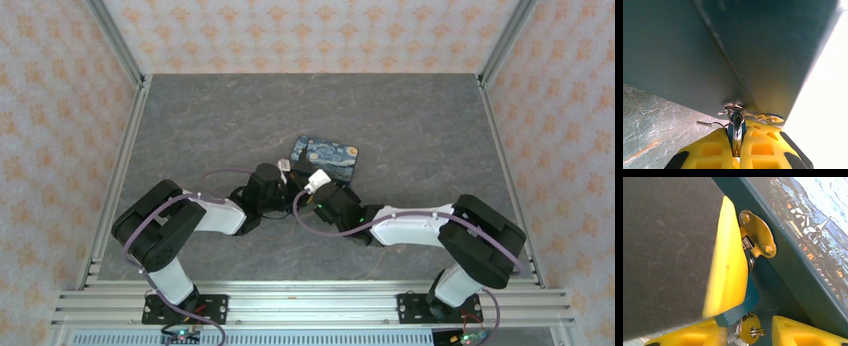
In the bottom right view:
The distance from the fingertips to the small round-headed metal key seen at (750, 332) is 0.6 cm.
